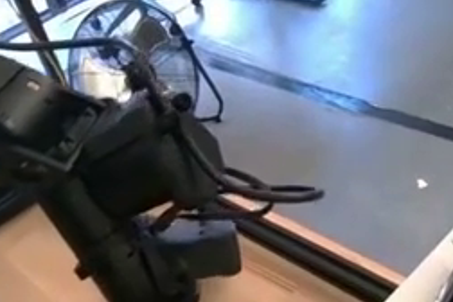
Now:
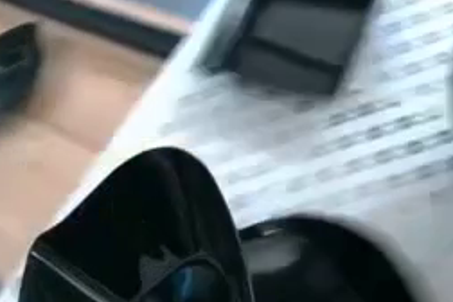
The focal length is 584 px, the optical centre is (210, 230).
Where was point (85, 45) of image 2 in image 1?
[248, 249]
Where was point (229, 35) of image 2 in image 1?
[451, 282]
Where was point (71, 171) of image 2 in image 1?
out of view
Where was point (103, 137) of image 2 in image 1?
out of view
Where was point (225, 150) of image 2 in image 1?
out of view
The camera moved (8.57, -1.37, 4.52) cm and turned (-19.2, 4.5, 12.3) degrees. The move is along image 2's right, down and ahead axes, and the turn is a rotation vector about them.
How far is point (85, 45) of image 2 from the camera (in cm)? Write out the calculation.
Match in image 1: (248, 249)
Lens distortion: small
With the camera's turn undone = (248, 249) rotated by (19.2, -4.5, -12.3) degrees = (184, 45)
Parallax in x = 184 − 85 = 99 px
Pixels from centre = 184 − 210 = -26 px
Depth = (focal length × move right − pixels from centre × move ahead) / parallax = (584 × 8.57 − (-26) × 4.52) / 99 = (5004.88 − (-117.52)) / 99 = 5122.4 / 99 = 51.7 cm
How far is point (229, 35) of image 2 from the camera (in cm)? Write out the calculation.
Match in image 1: (451, 282)
Lens distortion: small
With the camera's turn undone = (451, 282) rotated by (19.2, -4.5, -12.3) degrees = (392, 37)
Parallax in x = 392 − 229 = 163 px
Pixels from centre = 392 − 210 = 182 px
Depth = (focal length × move right − pixels from centre × move ahead) / parallax = (584 × 8.57 − 182 × 4.52) / 163 = (5004.88 − 822.64) / 163 = 4182.24 / 163 = 25.7 cm
